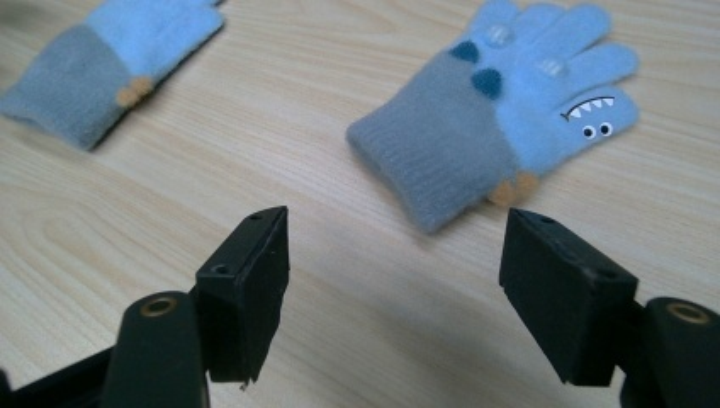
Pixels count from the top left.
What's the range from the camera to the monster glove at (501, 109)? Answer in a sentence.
The monster glove at (501, 109) has a depth from the camera of 14.6 centimetres.
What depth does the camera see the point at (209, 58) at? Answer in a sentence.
In this image, the depth of the point at (209, 58) is roughly 20.1 centimetres.
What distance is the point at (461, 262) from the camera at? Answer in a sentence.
The point at (461, 262) sits 13.4 centimetres from the camera.
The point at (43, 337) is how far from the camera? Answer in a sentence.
The point at (43, 337) has a depth from the camera of 14.2 centimetres.
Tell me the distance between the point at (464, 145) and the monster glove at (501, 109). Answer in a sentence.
Taking depth into account, the point at (464, 145) and the monster glove at (501, 109) are 2.4 centimetres apart.
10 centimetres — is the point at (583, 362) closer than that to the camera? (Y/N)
Y.
